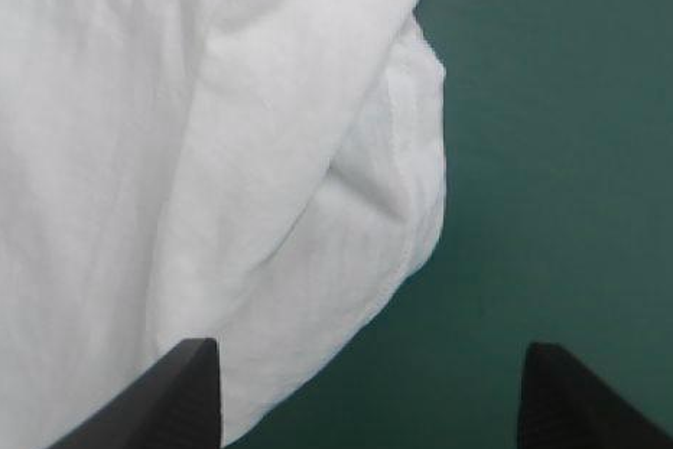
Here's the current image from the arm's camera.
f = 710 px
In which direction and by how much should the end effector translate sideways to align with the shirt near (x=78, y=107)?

8.6 centimetres to the left

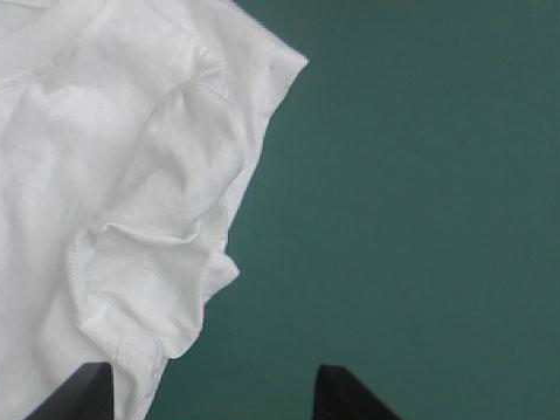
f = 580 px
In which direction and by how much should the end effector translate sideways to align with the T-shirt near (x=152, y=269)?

3.1 centimetres to the left

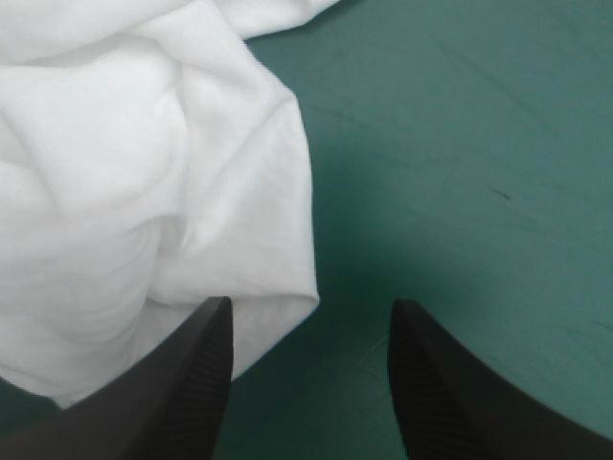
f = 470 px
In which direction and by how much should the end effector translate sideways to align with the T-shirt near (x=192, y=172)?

3.5 centimetres to the left

